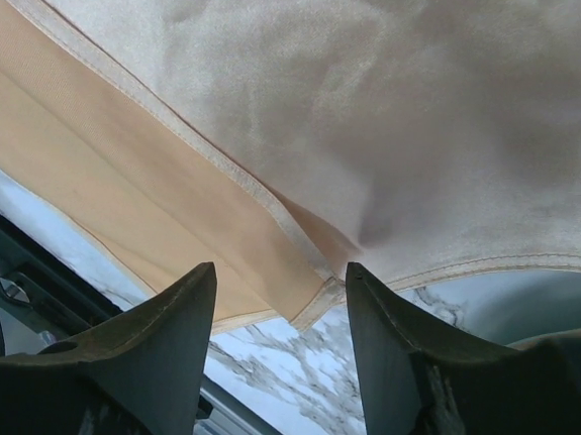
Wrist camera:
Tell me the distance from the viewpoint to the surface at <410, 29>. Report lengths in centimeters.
It's roughly 10.5 cm from the lens.
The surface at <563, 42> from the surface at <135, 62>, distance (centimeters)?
Just about 13.2 cm.
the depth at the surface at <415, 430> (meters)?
The depth is 0.065 m.
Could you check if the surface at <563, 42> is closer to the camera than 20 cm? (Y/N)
Y
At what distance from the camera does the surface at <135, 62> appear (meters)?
Roughly 0.142 m.
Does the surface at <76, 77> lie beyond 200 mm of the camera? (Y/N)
N
